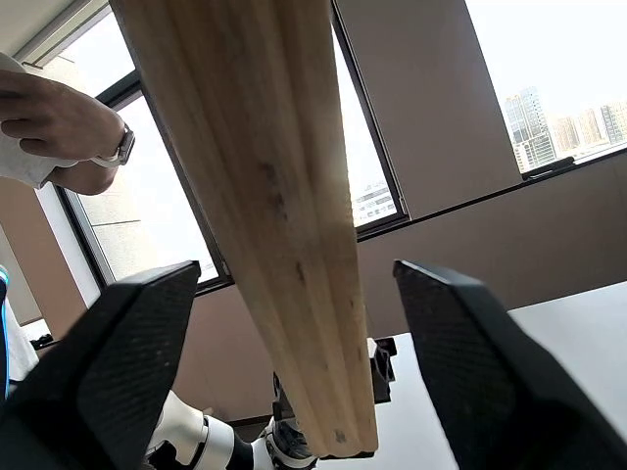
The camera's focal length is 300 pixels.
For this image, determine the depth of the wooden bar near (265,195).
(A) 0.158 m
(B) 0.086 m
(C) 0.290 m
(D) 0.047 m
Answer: (B)
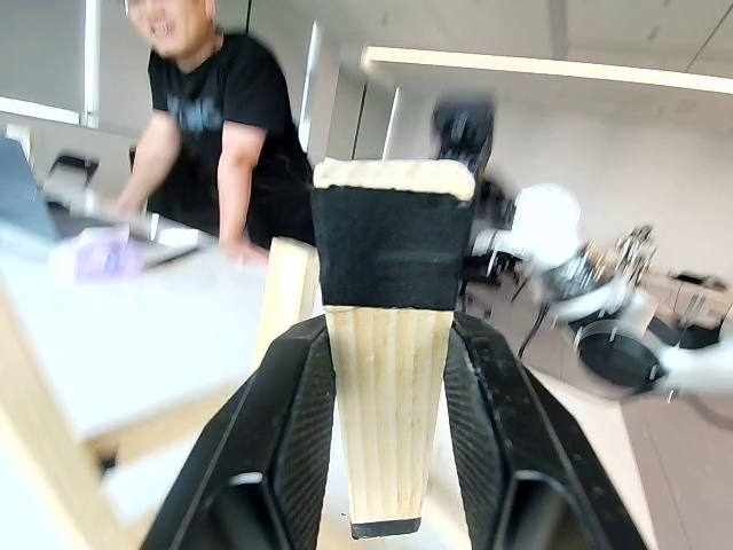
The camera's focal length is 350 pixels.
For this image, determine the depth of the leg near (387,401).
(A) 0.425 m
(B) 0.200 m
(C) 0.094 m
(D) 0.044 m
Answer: (C)
